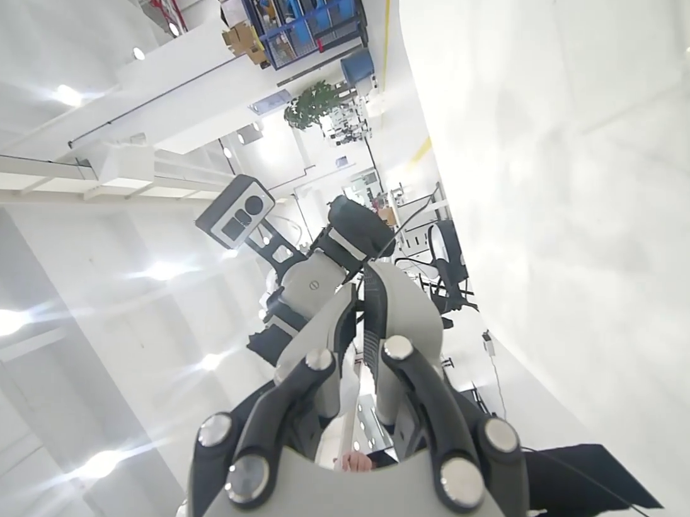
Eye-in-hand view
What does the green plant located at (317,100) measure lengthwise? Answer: 104.9 cm
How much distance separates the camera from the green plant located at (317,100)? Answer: 515.5 cm
